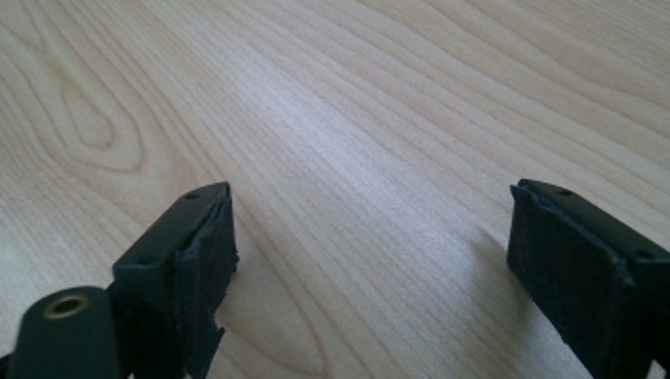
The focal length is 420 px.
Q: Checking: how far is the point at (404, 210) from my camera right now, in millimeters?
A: approximately 112 millimeters
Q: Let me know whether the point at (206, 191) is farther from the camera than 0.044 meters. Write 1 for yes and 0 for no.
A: 1
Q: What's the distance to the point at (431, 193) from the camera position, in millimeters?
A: approximately 115 millimeters
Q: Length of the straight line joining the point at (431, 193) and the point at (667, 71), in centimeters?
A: approximately 9.7 centimeters
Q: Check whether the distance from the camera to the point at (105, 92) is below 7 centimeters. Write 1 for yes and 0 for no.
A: 0
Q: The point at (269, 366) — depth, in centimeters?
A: approximately 9.4 centimeters
